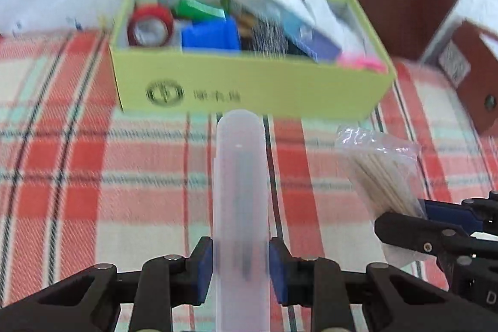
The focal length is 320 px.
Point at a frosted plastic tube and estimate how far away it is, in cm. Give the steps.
Position in the image: (239, 175)
Edge pixels: (213, 221), (267, 221)
Size in the image = 267 - 213 = 54 px
Physical size: about 2.6 cm
Depth = focal length * physical size / size in the image = 320 * 2.6 / 54 = 15.4 cm
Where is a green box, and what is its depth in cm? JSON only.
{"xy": [168, 80], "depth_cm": 27.4}
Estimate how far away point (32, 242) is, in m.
0.230
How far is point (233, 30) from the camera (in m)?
0.277
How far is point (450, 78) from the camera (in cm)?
46.0
